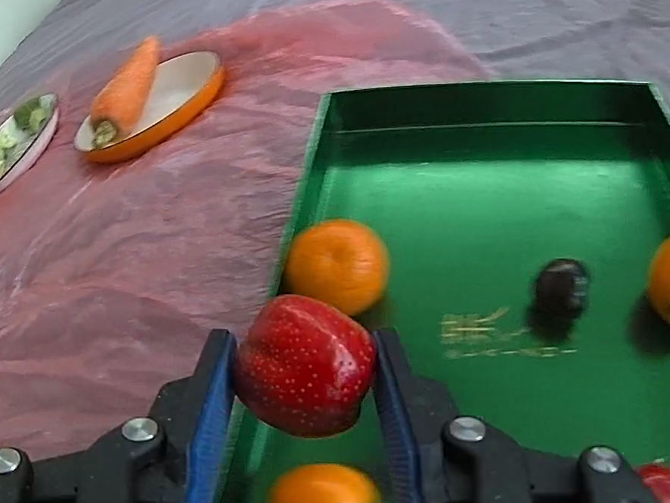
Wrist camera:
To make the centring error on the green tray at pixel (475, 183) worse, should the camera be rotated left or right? left
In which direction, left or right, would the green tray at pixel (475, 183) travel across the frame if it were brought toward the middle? left
